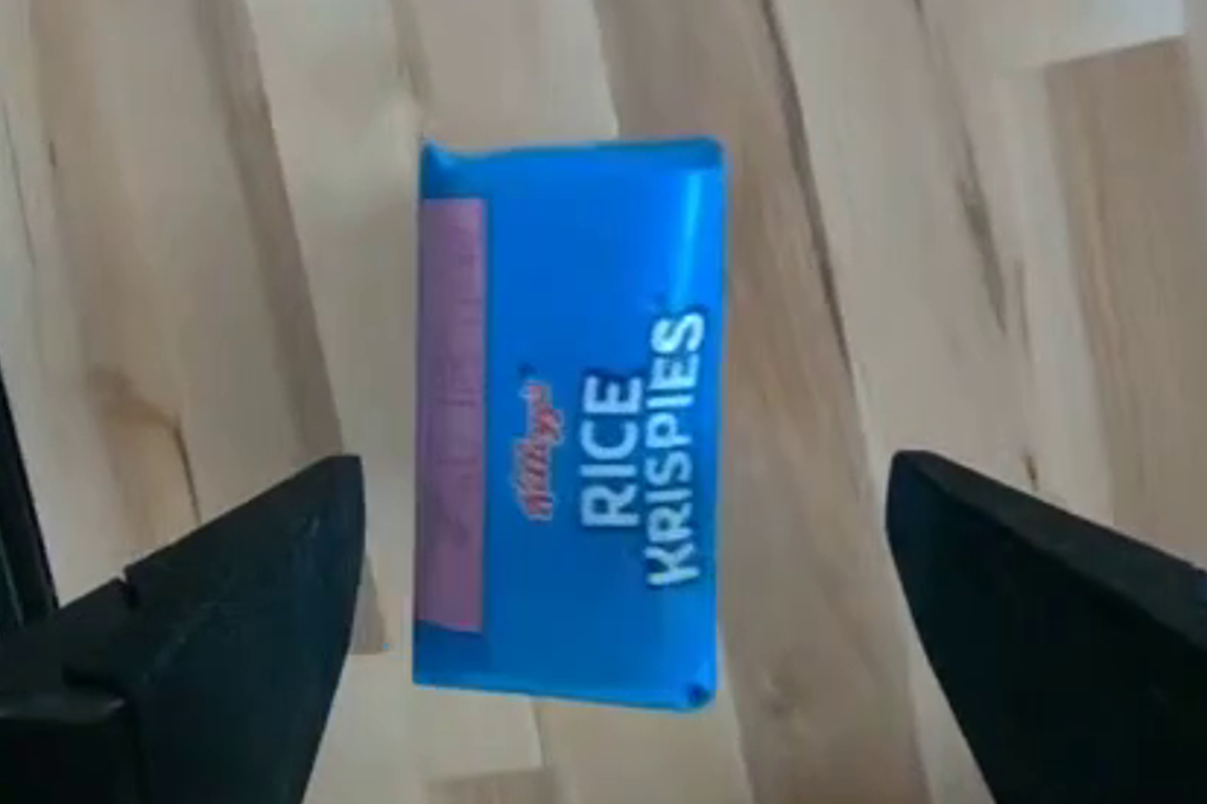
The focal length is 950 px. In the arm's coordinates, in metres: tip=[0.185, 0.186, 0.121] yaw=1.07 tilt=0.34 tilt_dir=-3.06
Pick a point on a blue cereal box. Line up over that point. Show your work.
Blue cereal box: at (568, 413)
Going straight down, the gripper lands at: (643, 477)
Offset right in the image: about -0.010 m
Offset up in the image: about 0.007 m
Image right, in the arm's axes = (cos(yaw), sin(yaw)) = (cos(1.07), sin(1.07)) = (0.480, 0.877)
Image up, in the arm's axes = (-sin(yaw), cos(yaw)) = (-0.877, 0.480)
Move = offset right * image right + offset up * image up = -0.010 * (0.480, 0.877) + 0.007 * (-0.877, 0.480) = (-0.011, -0.005) m
New position = tip + move = (0.185, 0.186) + (-0.011, -0.005) = (0.174, 0.181) m
Length of the move = sqrt((-0.011)^2 + (-0.005)^2) = 0.012 m
Lined up before the move (within 0.02 m)? 0.012 < 0.02, so yes
